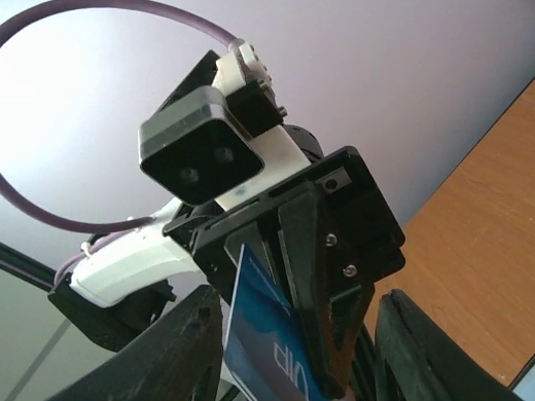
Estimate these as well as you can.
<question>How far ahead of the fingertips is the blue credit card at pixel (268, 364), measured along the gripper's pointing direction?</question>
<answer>Only counting the approach direction, the blue credit card at pixel (268, 364) is forward of the fingertip plane by 0.010 meters.</answer>
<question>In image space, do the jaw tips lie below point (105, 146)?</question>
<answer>Yes.</answer>
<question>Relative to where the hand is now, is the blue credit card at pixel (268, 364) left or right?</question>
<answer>Compared with the jaws, the blue credit card at pixel (268, 364) is off to the left.</answer>
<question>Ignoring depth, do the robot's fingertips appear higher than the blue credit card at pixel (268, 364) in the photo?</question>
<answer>Yes.</answer>
